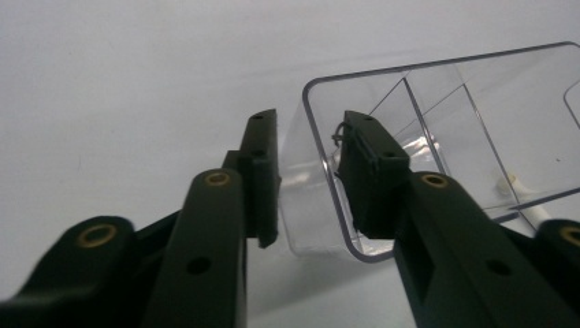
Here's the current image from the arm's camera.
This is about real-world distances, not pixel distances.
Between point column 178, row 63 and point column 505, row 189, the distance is 25 centimetres.
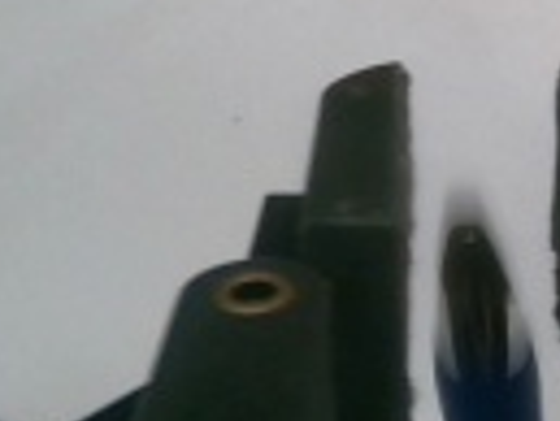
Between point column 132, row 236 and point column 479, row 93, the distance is 12 centimetres.
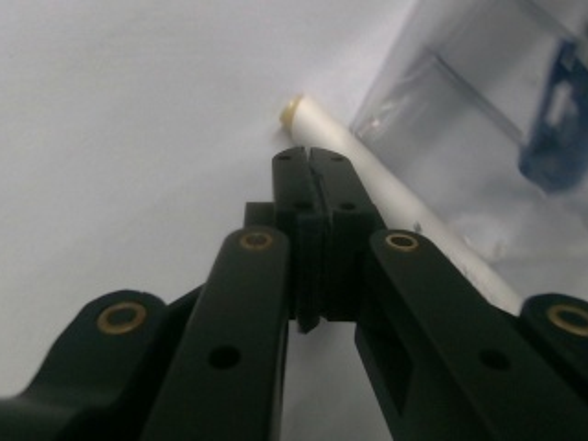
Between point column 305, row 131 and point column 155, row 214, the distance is 5 centimetres.
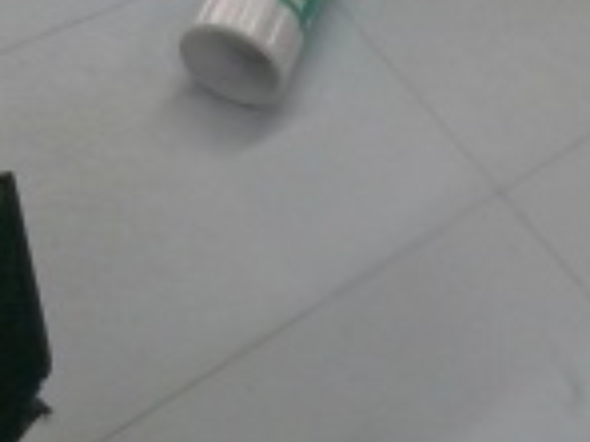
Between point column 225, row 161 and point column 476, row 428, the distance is 8 centimetres.
